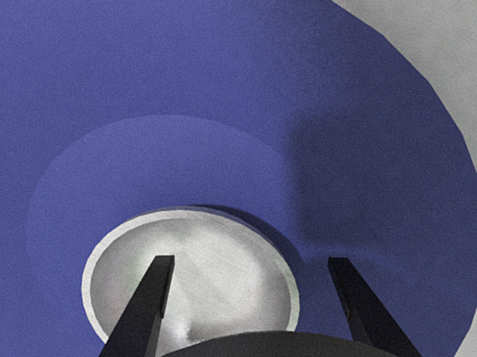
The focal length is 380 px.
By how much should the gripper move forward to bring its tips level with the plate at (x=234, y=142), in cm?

1.2 cm.

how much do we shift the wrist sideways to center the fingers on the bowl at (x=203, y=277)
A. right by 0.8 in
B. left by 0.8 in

B. left by 0.8 in

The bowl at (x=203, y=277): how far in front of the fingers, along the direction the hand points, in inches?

0.3 in.

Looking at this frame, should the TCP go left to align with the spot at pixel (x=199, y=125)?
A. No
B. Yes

B. Yes

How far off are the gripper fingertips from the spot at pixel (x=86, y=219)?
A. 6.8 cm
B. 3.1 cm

A. 6.8 cm

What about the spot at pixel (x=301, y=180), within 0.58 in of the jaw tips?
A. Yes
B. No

B. No

